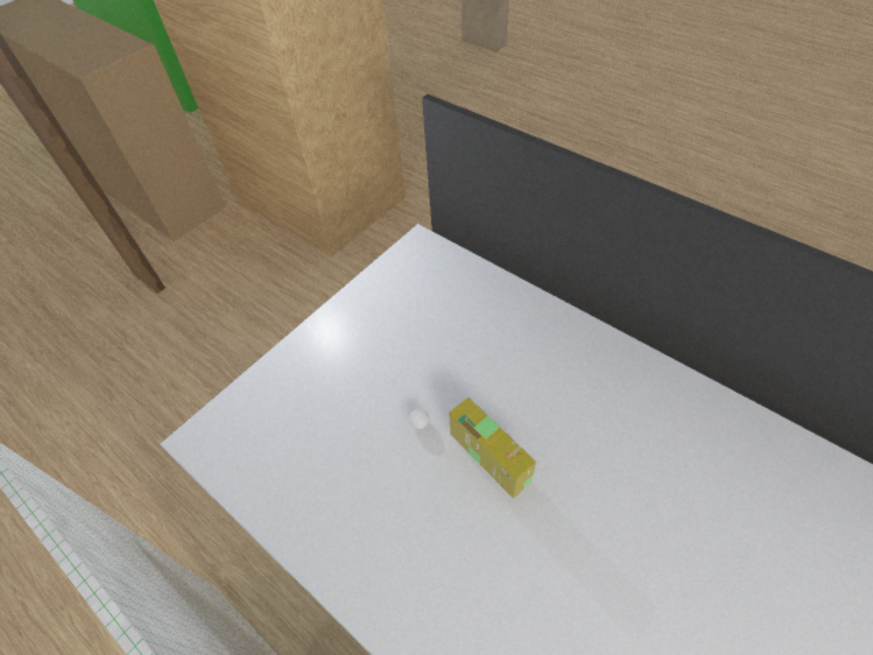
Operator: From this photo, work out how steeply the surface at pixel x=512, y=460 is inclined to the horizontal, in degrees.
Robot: 1
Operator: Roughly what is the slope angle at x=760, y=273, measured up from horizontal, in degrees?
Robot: 90
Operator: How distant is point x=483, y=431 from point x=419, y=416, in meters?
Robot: 0.145
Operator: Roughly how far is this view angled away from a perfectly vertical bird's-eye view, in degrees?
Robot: 38
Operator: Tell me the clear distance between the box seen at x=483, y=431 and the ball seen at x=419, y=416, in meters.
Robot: 0.046
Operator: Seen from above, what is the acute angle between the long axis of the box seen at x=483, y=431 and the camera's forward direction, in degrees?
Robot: 37
